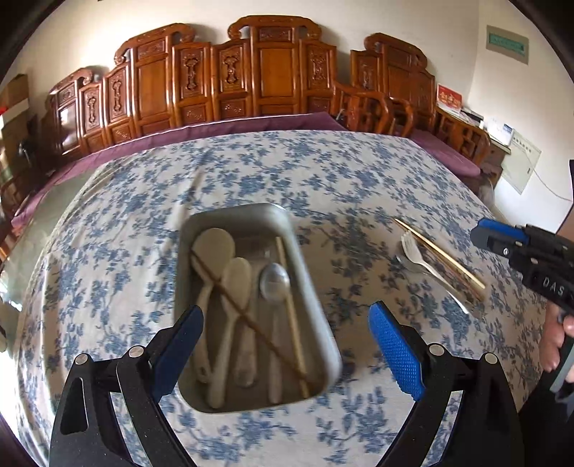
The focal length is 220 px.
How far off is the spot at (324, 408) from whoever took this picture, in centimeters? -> 15.7 centimeters.
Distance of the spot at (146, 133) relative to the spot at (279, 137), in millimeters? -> 970 millimeters.
